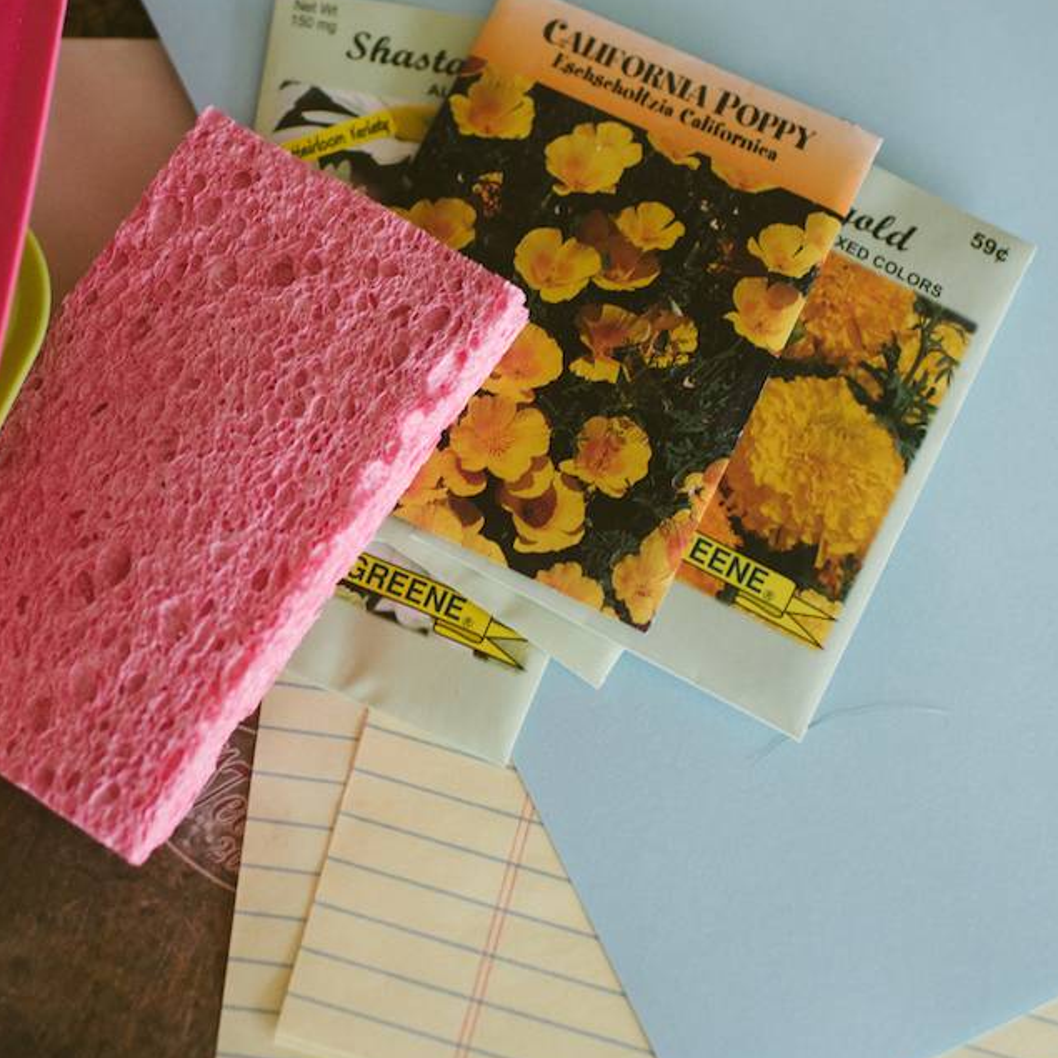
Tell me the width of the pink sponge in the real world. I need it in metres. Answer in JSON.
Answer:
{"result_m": 0.072}
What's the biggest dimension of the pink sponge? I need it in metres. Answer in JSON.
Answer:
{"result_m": 0.135}
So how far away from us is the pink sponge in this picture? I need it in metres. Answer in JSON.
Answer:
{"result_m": 0.386}
